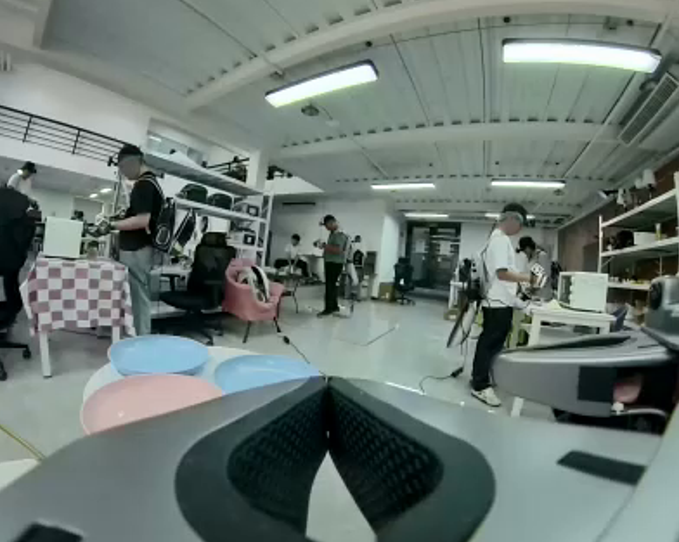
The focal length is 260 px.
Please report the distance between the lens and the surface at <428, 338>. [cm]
Around 341.7 centimeters
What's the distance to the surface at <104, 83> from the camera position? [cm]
Around 177.6 centimeters
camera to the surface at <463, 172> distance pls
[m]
Around 4.286 meters
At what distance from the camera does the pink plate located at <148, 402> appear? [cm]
Around 38.4 centimeters
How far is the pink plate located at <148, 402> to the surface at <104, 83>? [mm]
Around 3417 millimeters
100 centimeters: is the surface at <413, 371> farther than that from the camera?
Yes
